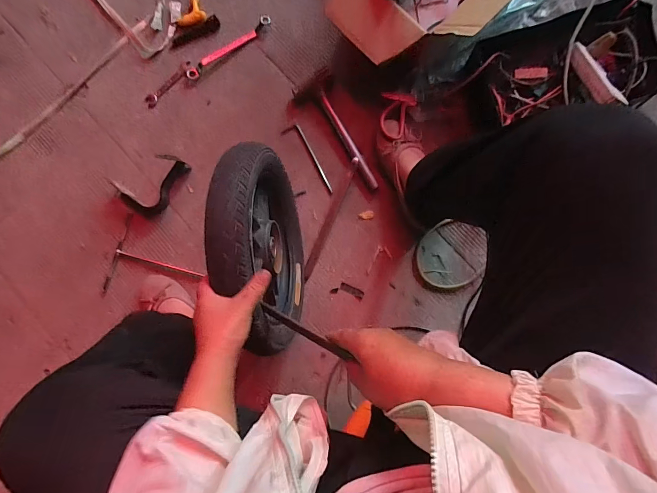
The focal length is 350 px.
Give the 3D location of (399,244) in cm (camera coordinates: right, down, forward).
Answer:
(15.3, -0.5, 76.7)

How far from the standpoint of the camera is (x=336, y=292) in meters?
0.781

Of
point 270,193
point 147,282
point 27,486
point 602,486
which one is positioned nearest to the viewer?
point 602,486

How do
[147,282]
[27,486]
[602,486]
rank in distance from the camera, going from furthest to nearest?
[147,282] > [27,486] > [602,486]

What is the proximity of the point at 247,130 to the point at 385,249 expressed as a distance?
0.418m

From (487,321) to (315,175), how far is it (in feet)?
1.634

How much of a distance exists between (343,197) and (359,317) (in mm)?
265

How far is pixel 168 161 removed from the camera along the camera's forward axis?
31.28 inches

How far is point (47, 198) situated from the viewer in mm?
815

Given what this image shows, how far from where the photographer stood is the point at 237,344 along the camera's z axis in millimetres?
408

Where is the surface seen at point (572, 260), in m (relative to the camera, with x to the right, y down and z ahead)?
(0.257, 0.015, 0.372)

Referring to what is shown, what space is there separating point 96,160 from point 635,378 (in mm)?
994

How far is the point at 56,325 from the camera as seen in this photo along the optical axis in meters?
0.817

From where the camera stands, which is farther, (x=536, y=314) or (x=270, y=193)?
(x=270, y=193)

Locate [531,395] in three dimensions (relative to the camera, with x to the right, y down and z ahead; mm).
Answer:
(151, 110, 262)

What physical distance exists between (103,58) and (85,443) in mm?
850

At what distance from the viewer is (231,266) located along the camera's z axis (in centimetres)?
44.1

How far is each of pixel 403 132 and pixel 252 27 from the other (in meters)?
0.432

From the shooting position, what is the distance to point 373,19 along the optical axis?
697 mm

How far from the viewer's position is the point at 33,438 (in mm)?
339

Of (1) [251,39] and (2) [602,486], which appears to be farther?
(1) [251,39]

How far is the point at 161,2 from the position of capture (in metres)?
0.826

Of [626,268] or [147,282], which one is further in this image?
[147,282]
